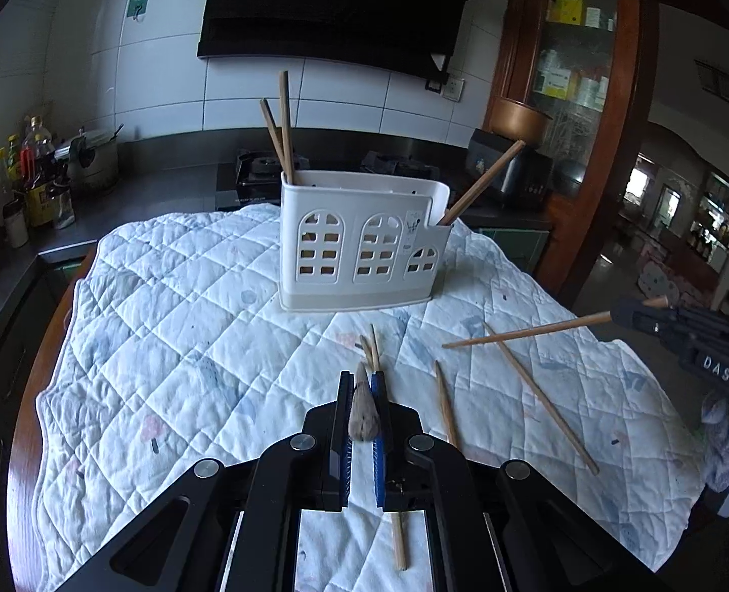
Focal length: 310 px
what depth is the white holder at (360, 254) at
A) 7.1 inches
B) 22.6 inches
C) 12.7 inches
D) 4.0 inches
C
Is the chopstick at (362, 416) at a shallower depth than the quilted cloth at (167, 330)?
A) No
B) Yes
B
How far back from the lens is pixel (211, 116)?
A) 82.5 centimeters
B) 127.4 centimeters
A
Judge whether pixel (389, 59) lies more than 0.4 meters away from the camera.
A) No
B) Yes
B
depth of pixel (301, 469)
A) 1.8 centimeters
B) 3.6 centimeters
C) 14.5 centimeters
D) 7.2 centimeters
D
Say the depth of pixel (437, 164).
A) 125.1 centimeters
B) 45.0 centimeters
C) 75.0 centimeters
A
